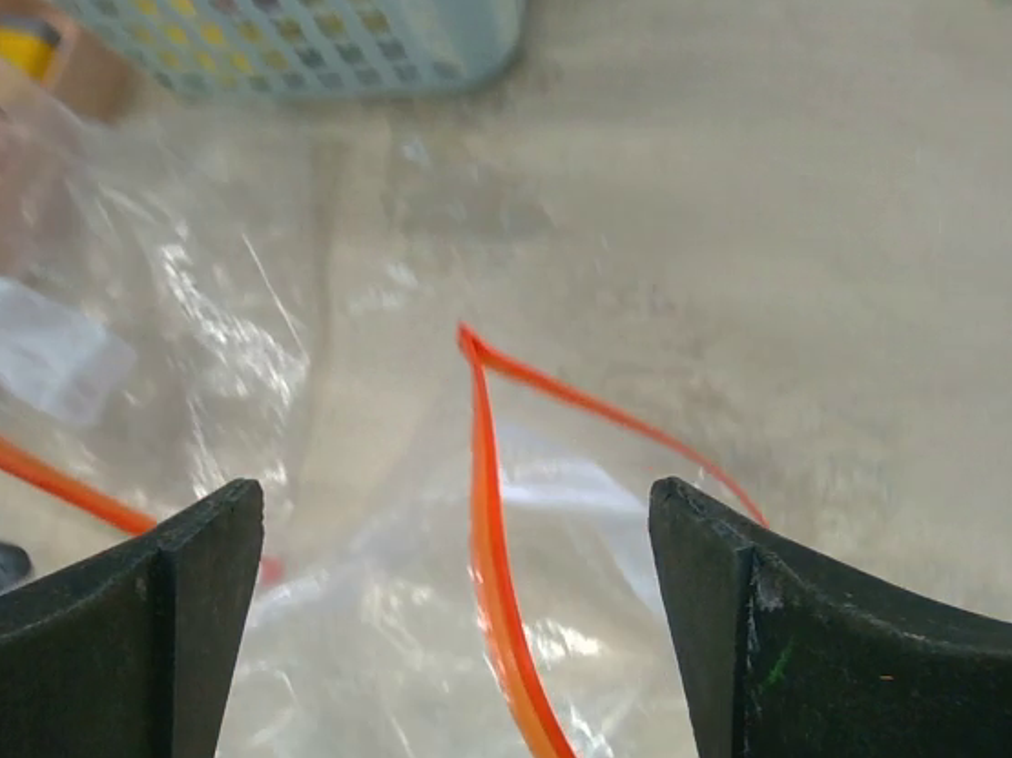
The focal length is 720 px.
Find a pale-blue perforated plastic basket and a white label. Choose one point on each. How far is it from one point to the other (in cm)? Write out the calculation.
Pale-blue perforated plastic basket: at (212, 33), depth ≈ 35.1 cm
White label: at (53, 358), depth ≈ 34.9 cm
Offset across the image ≈ 17.8 cm
Depth offset = 35.1 − 34.9 = 0.2 cm
Distance = √(offset across the image² + depth offset²) = √(17.8² + 0.2²) = 17.8 cm
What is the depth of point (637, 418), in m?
0.343
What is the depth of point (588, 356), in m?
0.354
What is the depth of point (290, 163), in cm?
41.7
